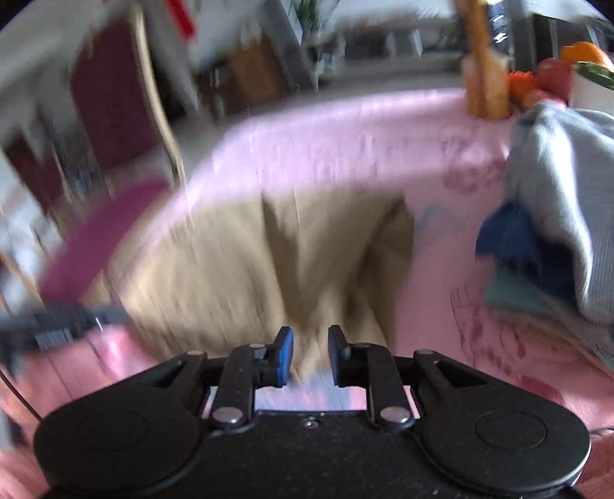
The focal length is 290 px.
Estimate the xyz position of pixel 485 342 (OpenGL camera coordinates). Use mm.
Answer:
(173, -76, -237)

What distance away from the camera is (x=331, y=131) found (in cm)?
62.5

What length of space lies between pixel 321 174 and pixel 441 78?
2015 millimetres

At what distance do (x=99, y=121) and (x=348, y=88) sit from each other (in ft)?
6.462

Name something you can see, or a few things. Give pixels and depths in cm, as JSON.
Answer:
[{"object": "soft pink tablecloth", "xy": [345, 146], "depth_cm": 56.0}]

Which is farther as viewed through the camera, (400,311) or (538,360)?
(400,311)

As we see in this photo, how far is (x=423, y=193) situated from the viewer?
400mm

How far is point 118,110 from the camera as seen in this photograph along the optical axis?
549mm

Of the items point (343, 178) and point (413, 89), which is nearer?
point (343, 178)

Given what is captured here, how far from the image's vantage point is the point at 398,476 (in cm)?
4.0

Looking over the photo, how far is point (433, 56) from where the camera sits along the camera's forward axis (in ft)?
5.184

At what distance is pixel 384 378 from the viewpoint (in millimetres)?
71

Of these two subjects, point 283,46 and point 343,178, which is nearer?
point 343,178

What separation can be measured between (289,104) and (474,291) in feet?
7.592

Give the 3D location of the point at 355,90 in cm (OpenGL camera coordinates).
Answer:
(34.6, 135.4, -188.6)

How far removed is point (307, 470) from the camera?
43mm

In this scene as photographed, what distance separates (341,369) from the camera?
3.60 inches

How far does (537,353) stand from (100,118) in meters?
1.049
